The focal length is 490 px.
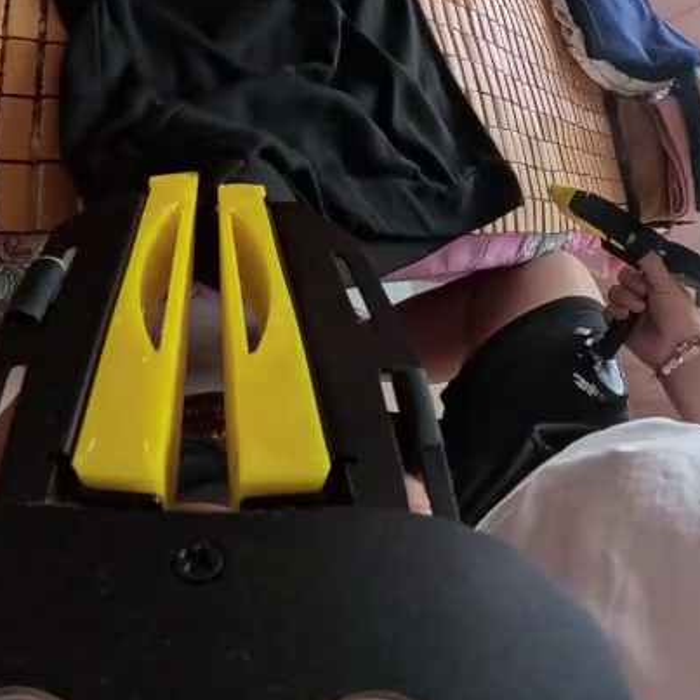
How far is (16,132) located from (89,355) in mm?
207

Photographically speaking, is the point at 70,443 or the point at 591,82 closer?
the point at 70,443

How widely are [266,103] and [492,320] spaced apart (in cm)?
37.5

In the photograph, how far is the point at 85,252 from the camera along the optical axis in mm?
85

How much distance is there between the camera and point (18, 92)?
19.0 cm

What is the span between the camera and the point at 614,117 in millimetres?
746

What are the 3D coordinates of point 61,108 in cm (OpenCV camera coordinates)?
(-15.1, -12.1, 20.3)

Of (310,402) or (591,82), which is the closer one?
(310,402)

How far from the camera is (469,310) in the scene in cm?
60.2

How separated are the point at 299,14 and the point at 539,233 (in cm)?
37.7

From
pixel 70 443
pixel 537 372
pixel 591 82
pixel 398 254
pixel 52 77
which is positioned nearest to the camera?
pixel 70 443

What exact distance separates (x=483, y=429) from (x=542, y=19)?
613 millimetres

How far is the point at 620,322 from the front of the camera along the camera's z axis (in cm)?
44.1

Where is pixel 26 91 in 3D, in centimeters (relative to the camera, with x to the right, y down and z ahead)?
(-17.0, -12.9, 19.3)

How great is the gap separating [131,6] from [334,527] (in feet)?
1.01

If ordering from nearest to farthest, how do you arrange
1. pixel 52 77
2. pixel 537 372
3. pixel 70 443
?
pixel 70 443 < pixel 52 77 < pixel 537 372

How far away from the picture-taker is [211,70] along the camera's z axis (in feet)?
0.87

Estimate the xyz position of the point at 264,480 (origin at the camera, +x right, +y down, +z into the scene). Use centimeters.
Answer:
(-1.1, 1.9, 7.1)

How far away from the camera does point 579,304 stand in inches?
20.62

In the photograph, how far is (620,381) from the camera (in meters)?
0.47

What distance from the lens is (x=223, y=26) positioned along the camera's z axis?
0.27 m

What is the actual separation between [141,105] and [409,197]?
216 millimetres

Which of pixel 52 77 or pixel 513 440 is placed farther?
pixel 513 440
